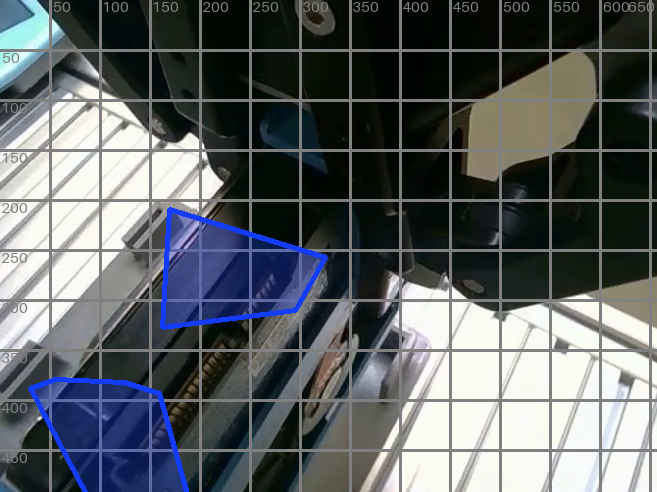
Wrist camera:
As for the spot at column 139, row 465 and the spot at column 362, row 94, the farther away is the spot at column 139, row 465.
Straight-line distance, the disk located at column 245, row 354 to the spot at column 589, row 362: 27.0 centimeters.
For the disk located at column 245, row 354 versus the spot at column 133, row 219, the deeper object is the spot at column 133, row 219.
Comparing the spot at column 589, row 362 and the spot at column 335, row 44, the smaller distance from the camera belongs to the spot at column 335, row 44.
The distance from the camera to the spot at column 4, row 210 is 37.4 centimeters.
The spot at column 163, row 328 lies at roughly 9.9 centimeters from the camera.
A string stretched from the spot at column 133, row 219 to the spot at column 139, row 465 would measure 29.5 centimeters.
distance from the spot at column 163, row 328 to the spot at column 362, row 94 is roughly 5.8 centimeters
